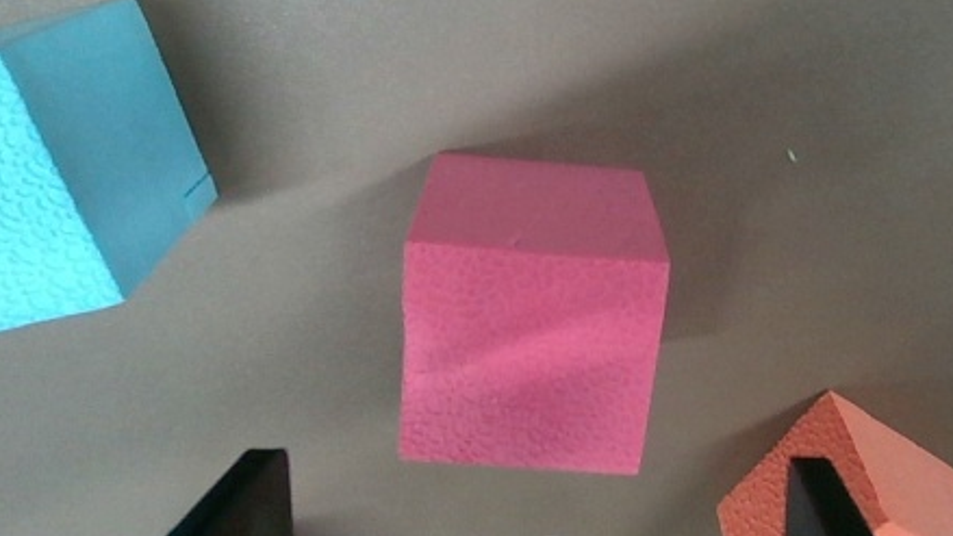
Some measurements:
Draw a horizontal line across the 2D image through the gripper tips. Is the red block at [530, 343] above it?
yes

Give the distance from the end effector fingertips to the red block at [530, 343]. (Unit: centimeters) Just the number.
4.0

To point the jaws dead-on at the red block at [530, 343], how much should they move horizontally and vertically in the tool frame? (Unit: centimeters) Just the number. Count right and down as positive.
(-0.4, -2.2)

